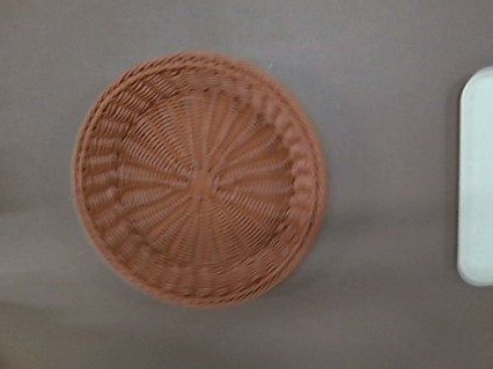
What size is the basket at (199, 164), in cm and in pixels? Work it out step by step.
True size ≈ 29.2 cm
Opposite edges: (199, 52), (199, 307)
Size in the image = 307 - 52 = 255 px
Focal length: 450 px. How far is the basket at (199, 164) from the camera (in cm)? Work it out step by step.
Depth = focal length × true size / size in the image = 450 × 29.2 / 255 = 51.5 cm
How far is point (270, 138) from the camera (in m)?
0.537
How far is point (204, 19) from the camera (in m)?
0.521
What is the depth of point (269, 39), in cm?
52.6
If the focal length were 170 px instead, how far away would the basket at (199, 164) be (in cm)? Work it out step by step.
Depth = focal length × true size / size in the image = 170 × 29.2 / 255 = 19.5 cm
